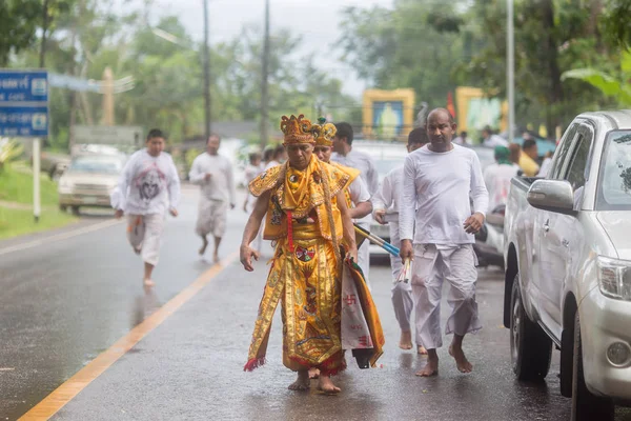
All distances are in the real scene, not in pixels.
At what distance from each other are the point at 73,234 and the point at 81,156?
31.4 feet

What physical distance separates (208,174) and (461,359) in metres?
10.2

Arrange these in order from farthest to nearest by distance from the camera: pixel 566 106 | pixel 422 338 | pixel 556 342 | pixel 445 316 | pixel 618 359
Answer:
pixel 566 106 > pixel 445 316 > pixel 422 338 > pixel 556 342 > pixel 618 359

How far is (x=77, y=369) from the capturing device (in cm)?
864

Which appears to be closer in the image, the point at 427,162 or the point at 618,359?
the point at 618,359

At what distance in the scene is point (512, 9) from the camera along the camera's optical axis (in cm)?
3153

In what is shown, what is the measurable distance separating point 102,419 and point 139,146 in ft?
148

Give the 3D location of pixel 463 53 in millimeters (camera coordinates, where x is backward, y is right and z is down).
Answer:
(-70688, 8383, -8920)

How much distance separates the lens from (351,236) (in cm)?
808

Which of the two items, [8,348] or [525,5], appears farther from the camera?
[525,5]

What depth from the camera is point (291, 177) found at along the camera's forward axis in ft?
26.2

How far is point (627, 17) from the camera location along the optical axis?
495 inches

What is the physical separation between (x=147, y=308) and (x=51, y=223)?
52.6 ft

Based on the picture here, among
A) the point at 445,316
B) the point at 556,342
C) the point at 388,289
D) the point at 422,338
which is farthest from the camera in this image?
the point at 388,289

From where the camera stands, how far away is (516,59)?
33875mm

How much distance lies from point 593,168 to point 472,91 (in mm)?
56477

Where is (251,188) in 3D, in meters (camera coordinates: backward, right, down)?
(-8.02, -0.41, -0.14)

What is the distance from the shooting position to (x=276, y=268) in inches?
316

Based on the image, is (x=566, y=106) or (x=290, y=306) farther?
(x=566, y=106)

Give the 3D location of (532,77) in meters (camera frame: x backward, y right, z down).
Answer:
(-31.45, 5.48, -3.36)

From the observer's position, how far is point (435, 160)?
28.4 ft

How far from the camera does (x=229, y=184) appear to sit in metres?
18.7

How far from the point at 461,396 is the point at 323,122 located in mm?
2067
